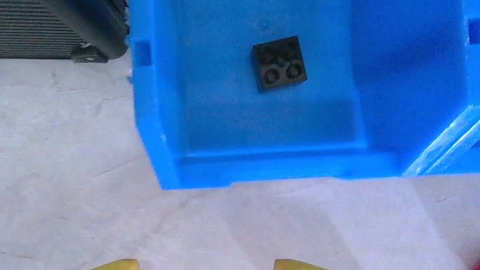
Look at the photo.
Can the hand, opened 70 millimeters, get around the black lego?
yes
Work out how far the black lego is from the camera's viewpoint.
The black lego lies at roughly 232 millimeters from the camera.
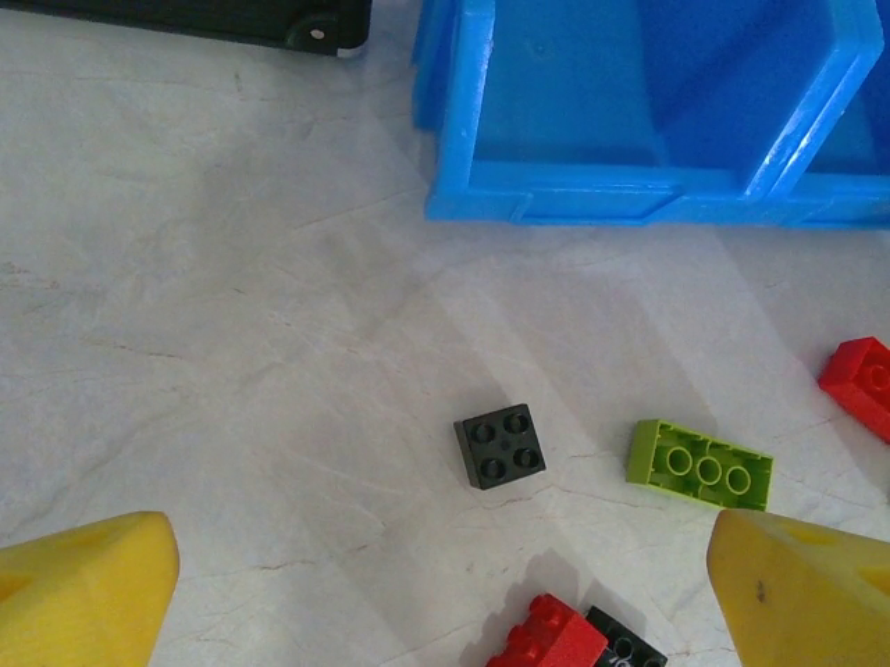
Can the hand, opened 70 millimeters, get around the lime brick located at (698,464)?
yes
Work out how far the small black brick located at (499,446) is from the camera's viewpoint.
The small black brick located at (499,446) lies at roughly 242 millimeters from the camera.
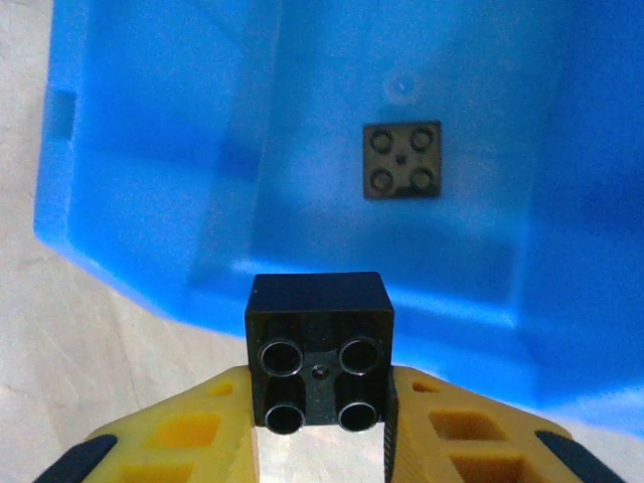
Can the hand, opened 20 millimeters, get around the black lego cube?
no
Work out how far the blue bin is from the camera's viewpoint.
The blue bin lies at roughly 122 millimeters from the camera.
